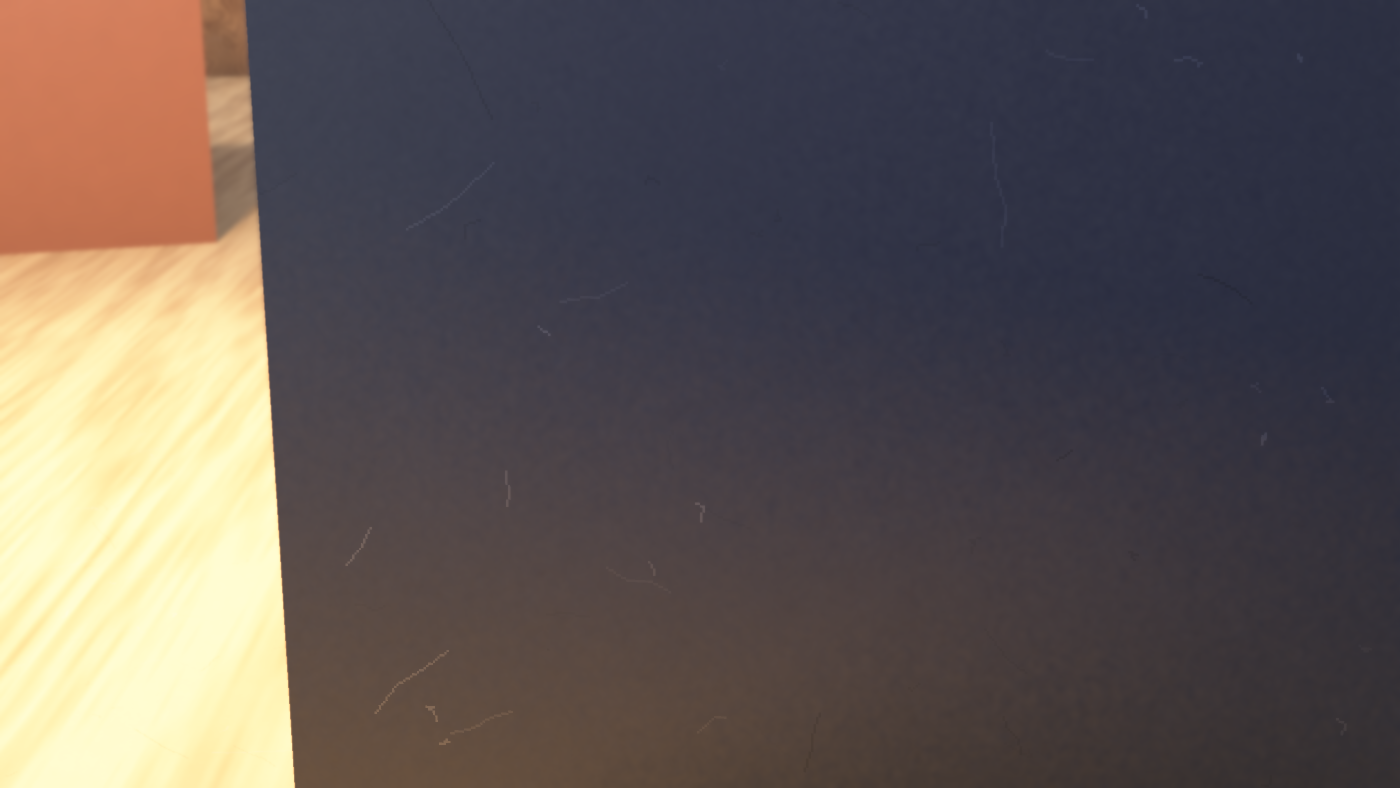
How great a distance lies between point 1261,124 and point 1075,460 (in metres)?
0.049

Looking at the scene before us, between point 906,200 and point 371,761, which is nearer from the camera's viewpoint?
point 906,200

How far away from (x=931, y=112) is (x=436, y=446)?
82 mm

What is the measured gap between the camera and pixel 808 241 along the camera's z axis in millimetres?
260

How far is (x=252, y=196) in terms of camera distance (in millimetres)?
1012

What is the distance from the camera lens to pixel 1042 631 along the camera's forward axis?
0.268 meters

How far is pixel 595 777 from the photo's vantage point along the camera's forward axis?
11.18 inches

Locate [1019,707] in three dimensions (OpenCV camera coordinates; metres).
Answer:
(0.044, 0.043, 0.271)

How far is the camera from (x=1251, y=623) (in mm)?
263

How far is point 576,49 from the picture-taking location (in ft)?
0.849

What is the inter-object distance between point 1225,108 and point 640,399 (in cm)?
8.5

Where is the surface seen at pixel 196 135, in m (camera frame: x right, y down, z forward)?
(-0.219, -0.112, 0.864)

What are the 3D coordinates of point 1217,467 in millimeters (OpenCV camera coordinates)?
(67, 10, 258)

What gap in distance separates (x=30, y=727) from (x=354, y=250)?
0.481 ft

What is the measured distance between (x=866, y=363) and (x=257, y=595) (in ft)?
0.703

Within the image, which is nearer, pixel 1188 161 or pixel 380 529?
pixel 1188 161

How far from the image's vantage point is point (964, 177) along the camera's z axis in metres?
0.255

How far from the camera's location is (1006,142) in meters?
0.253

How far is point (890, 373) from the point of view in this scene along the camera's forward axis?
0.262m

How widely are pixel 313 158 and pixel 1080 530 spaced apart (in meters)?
0.114
